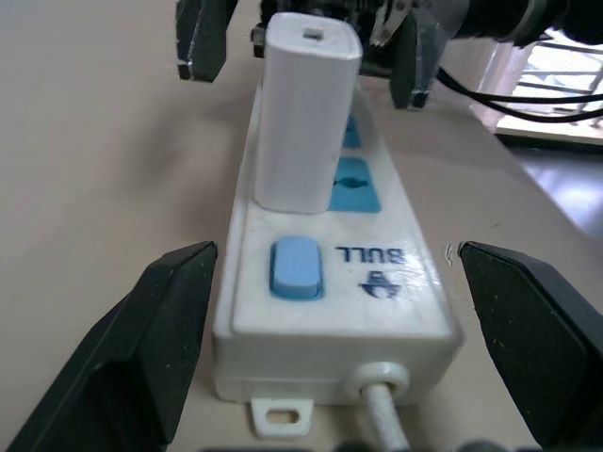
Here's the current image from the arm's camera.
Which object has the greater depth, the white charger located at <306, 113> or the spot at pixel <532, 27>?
spot at pixel <532, 27>

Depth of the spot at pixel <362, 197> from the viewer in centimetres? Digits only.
12.4

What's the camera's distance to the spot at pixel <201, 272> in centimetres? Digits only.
9.4

